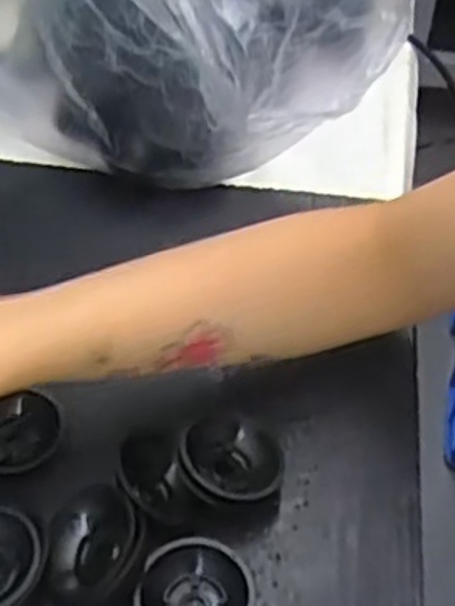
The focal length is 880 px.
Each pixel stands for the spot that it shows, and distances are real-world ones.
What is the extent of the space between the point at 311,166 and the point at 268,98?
0.065 metres

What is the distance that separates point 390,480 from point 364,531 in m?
0.029

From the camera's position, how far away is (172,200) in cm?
55.6

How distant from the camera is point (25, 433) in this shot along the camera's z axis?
0.429 metres

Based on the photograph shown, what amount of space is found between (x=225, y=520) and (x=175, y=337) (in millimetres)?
89

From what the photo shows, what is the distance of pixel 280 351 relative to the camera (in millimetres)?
416

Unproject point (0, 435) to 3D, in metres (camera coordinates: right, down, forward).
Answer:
(-0.110, 0.063, 0.426)

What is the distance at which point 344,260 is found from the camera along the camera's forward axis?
396mm

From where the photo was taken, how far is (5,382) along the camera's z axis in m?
0.348

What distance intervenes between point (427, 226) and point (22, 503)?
0.228 meters

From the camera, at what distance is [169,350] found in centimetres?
38.4

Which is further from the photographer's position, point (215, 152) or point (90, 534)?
point (215, 152)

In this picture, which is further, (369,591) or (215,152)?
(215,152)

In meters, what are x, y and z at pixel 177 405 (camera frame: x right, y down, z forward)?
(-0.026, 0.051, 0.446)

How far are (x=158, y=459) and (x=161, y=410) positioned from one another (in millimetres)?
37

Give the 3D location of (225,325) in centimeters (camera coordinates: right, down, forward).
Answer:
(-0.1, 0.9, 38.7)

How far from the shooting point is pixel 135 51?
45.3 centimetres

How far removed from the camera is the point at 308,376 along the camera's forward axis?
460 mm

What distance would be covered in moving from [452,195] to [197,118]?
0.511 feet

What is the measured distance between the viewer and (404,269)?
395mm
